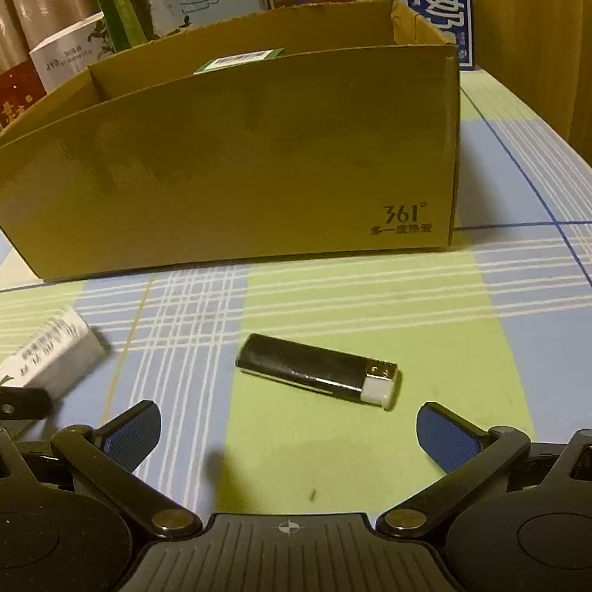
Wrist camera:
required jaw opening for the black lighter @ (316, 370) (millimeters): 22
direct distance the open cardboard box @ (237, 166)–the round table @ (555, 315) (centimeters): 20
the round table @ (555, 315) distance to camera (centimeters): 19
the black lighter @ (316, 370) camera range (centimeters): 19
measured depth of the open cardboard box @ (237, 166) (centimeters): 20
